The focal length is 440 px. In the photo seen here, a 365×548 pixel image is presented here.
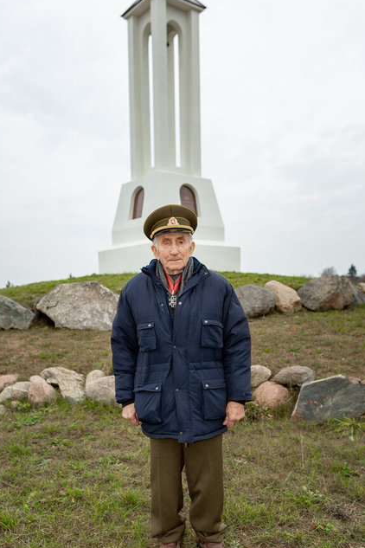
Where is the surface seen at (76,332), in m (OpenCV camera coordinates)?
(-2.07, 1.13, 8.59)

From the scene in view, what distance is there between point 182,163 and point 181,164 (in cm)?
9

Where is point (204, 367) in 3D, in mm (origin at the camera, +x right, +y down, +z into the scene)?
(123, 521, 2481)

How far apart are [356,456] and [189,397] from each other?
232 centimetres

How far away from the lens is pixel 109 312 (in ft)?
29.5

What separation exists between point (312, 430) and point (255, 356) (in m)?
2.03

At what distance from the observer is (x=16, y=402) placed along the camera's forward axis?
550cm

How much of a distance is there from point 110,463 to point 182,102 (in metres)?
15.3

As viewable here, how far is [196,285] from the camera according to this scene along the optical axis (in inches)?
101

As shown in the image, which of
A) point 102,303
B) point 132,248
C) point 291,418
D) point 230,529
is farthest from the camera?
point 132,248

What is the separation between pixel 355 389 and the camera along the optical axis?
4833 mm

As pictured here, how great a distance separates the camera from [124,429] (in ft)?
15.4

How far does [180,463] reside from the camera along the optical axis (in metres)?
2.62

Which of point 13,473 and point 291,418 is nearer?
point 13,473

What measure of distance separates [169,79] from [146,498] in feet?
54.7

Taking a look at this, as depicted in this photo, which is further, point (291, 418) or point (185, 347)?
point (291, 418)

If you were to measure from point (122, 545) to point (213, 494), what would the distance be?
0.74 meters

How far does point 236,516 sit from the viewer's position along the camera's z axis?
3079 mm

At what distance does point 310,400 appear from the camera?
189 inches

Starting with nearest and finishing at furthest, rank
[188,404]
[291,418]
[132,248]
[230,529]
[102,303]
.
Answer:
[188,404] < [230,529] < [291,418] < [102,303] < [132,248]

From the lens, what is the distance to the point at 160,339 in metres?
2.50

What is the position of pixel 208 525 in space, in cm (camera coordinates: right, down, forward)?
(15, 145, 260)

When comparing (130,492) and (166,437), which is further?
(130,492)
